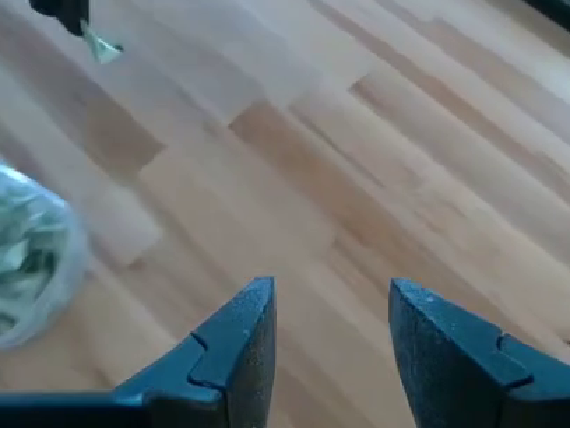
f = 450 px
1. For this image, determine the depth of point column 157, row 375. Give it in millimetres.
~63 millimetres.
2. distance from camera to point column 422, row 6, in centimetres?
~39 centimetres.
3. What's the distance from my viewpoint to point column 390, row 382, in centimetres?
~29 centimetres.
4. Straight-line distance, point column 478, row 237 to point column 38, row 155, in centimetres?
~32 centimetres.
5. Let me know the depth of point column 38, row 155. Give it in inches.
~13 inches.
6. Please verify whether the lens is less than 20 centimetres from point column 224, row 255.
No.
